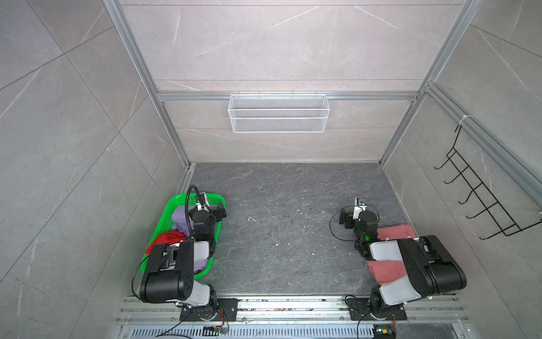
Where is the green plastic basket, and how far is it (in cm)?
(165, 221), 90.1 cm
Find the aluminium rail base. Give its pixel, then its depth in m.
(138, 318), 0.742 m
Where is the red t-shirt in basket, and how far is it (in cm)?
(166, 238), 82.1 cm
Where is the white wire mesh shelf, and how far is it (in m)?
(292, 115), 0.899 m
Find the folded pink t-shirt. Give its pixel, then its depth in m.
(383, 271), 0.803 m
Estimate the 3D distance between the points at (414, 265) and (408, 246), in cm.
4.2
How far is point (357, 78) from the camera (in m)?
0.887
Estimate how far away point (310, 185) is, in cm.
112.6
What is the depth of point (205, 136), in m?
1.129
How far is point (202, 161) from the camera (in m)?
1.260
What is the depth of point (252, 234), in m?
0.947
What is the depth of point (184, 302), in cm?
53.8
